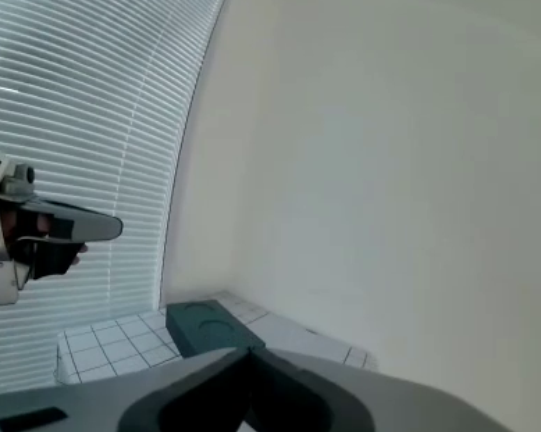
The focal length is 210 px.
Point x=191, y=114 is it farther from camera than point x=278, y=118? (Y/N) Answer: N.
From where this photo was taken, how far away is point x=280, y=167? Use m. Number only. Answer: 0.750
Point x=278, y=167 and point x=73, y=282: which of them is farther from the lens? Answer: point x=278, y=167
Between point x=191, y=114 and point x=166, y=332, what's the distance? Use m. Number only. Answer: 0.640
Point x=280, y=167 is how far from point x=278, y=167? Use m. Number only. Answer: 0.006
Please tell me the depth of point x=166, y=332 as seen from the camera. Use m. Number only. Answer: 0.440
